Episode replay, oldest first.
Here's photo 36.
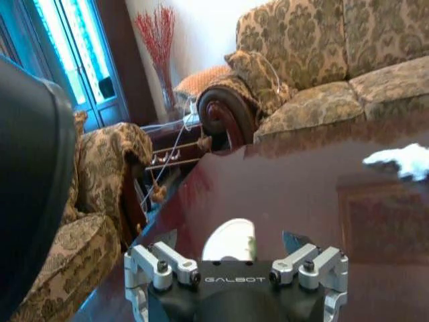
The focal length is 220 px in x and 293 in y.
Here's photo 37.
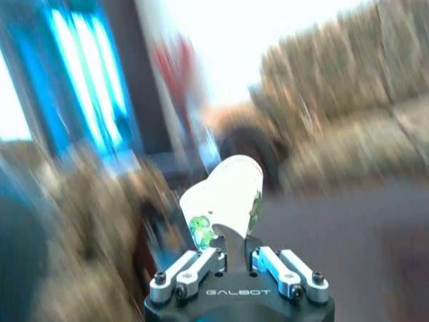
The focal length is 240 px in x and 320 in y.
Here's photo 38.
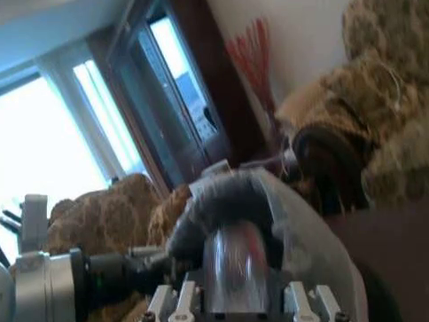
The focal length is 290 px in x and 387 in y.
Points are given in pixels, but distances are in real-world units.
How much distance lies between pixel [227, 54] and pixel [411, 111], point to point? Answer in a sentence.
My estimate is 181 centimetres.

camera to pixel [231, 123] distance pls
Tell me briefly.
Roughly 275 centimetres from the viewpoint.

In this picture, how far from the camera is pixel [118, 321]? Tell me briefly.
157 centimetres.

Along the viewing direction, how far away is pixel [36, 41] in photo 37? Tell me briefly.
About 263 centimetres.

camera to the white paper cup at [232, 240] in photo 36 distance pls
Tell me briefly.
Roughly 31 centimetres from the viewpoint.

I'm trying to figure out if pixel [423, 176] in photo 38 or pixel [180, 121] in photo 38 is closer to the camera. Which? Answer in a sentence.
The closer one is pixel [423, 176] in photo 38.

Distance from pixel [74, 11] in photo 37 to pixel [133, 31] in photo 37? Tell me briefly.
roughly 63 centimetres

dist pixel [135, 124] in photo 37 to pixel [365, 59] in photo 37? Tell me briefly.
Estimated: 176 centimetres.

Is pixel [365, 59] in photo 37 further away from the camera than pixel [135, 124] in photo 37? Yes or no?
No

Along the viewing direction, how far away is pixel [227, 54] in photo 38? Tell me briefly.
Somewhere near 284 centimetres.

